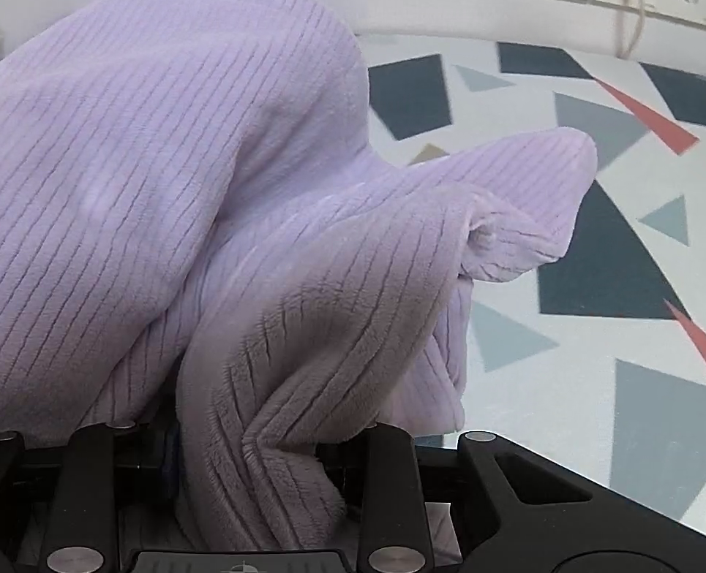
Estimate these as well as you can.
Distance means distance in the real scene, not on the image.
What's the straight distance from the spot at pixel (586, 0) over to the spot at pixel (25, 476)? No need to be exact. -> 663 mm
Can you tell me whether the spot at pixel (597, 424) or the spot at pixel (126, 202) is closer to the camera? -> the spot at pixel (126, 202)
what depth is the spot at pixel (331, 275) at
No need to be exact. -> 101 mm
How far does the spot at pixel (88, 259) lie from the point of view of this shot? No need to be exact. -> 100 mm
